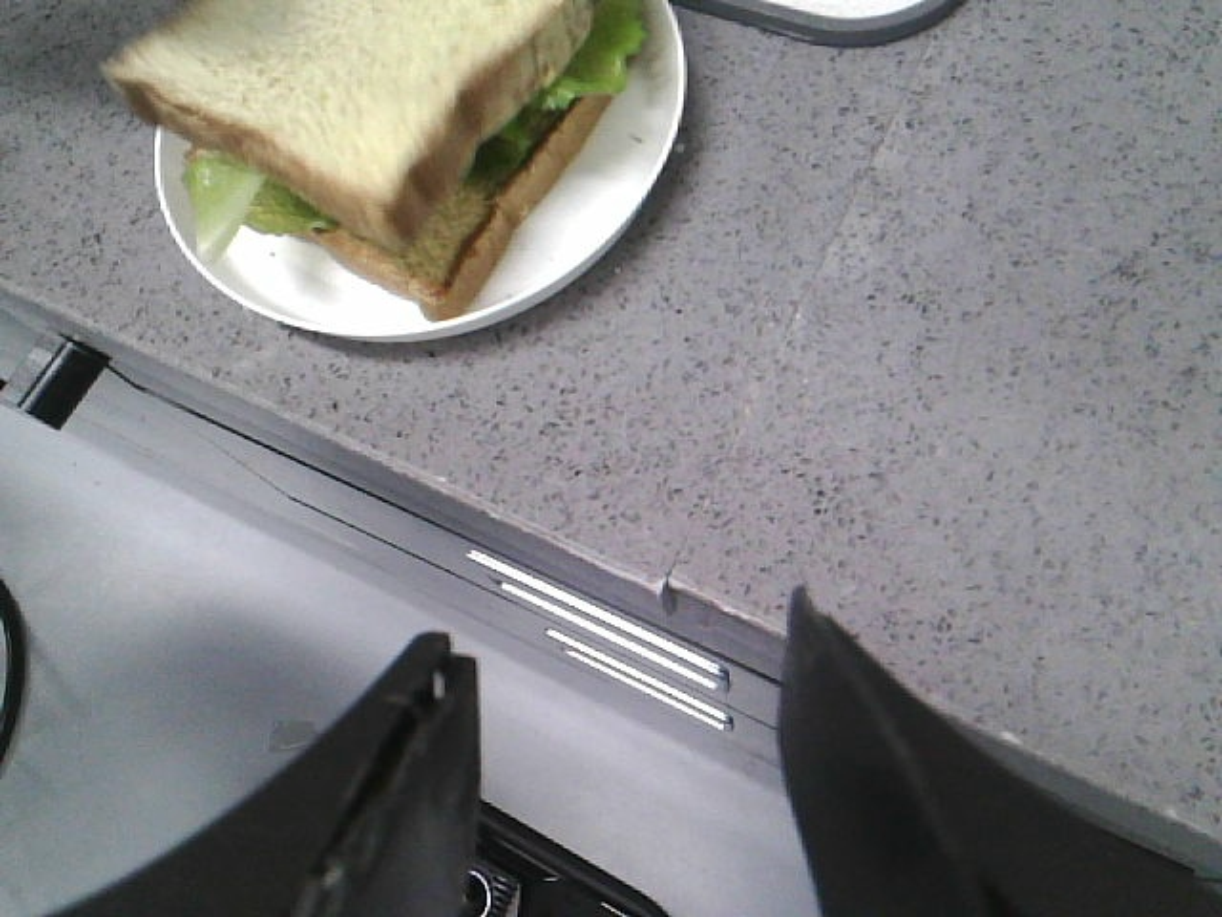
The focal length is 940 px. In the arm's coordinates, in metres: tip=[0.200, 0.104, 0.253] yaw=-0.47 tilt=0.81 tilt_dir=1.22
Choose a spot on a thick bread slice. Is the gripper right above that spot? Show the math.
Thick bread slice: at (363, 104)
Where the gripper would land: (702, 796)
Error right in the image ≈ -0.076 m
Error up in the image ≈ 0.172 m
Image right, in the arm's axes = (cos(yaw), sin(yaw)) = (cos(-0.47), sin(-0.47)) = (0.892, -0.453)
Image up, in the arm's axes = (-sin(yaw), cos(yaw)) = (0.453, 0.892)
Move = error right × image right + error up × image up = -0.076 × (0.892, -0.453) + 0.172 × (0.453, 0.892) = (0.010, 0.188) m
Target = tip + move = (0.200, 0.104) + (0.010, 0.188) = (0.210, 0.292) m
Length of the move = √(0.010² + 0.188²) = 0.188 m
Lined up (within 0.02 m)? 0.188 ≥ 0.02, so no
